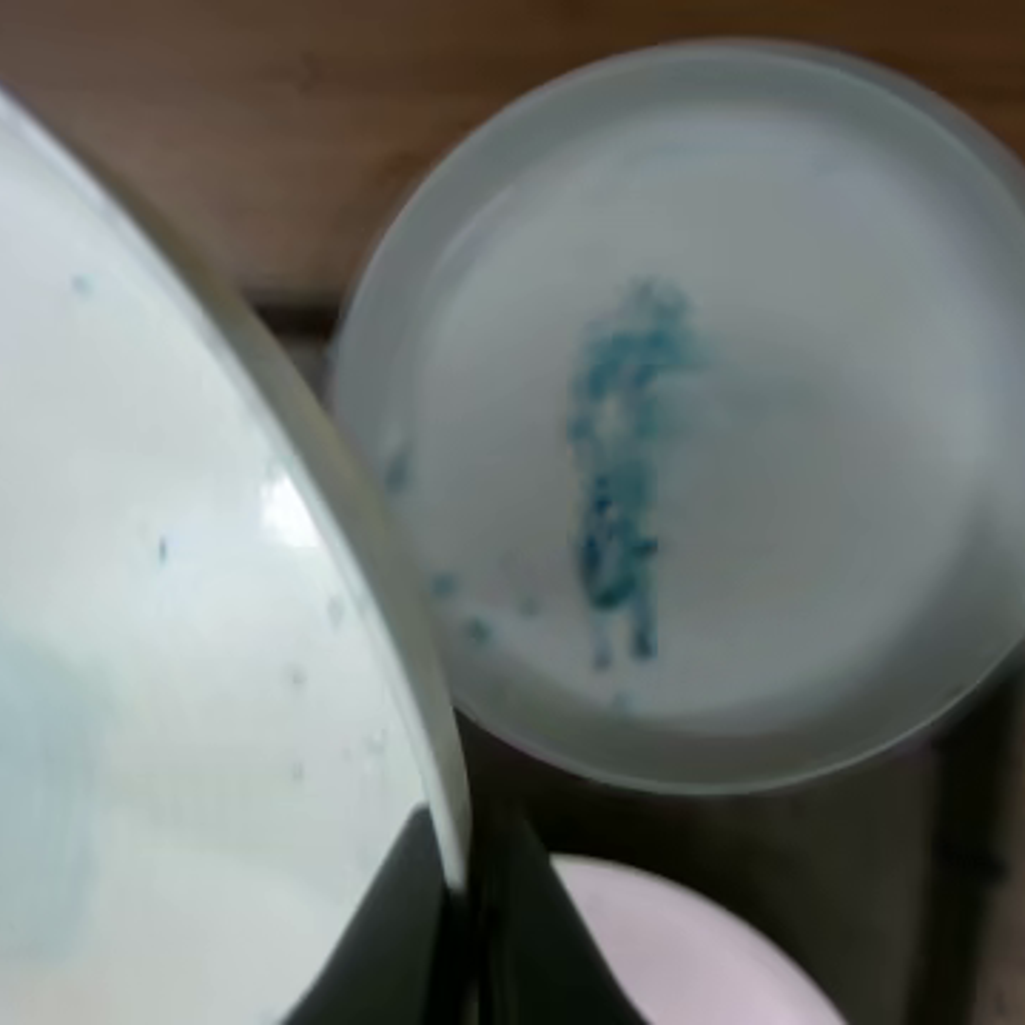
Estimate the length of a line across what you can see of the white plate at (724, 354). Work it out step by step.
True size: about 20.7 cm
Opposite edges: (592, 66), (882, 747)
Size in the image = sqrt((882 - 592)^2 + (747 - 66)^2) = 740 px
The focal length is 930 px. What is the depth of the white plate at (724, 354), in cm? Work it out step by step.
Depth = focal length * true size / size in the image = 930 * 20.7 / 740 = 26.0 cm
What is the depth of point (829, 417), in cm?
25.1
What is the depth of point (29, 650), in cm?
11.7
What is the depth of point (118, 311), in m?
0.097
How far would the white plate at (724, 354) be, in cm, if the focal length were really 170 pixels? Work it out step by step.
Depth = focal length * true size / size in the image = 170 * 20.7 / 740 = 4.8 cm
